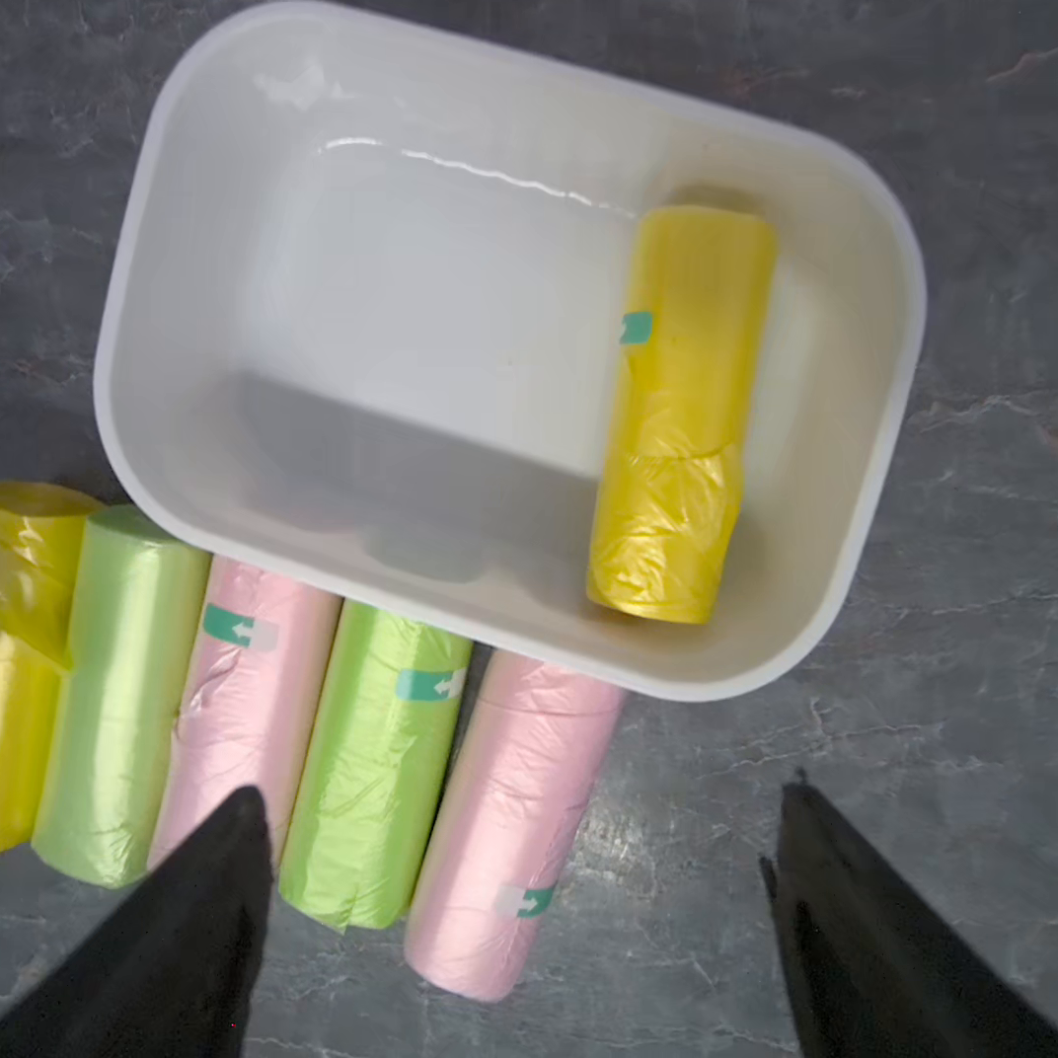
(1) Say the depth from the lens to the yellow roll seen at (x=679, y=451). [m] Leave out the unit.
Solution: 0.217
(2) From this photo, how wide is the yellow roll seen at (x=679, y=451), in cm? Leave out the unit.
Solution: 4.5
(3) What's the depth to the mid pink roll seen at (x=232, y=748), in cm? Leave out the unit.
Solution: 24.1
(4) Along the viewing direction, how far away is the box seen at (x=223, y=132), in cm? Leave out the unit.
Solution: 23.5
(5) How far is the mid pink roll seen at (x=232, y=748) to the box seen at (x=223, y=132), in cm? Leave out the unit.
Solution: 20.6
